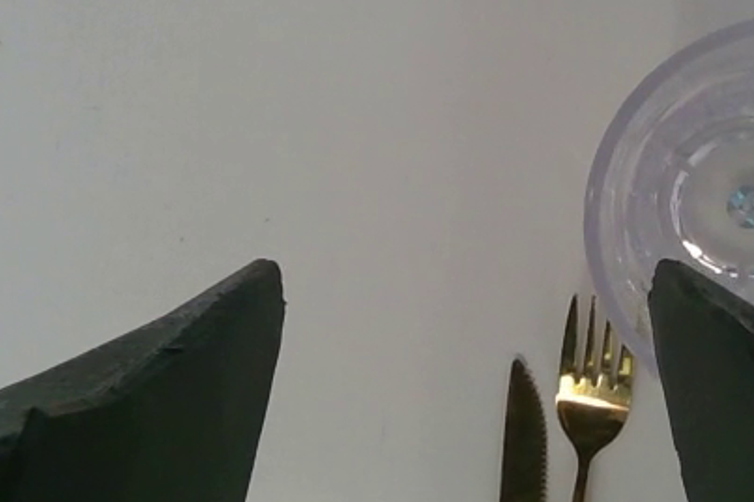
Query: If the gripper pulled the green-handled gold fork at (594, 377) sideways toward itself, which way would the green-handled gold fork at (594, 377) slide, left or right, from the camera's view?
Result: left
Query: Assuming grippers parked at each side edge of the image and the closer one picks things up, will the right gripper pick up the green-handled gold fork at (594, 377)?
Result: yes
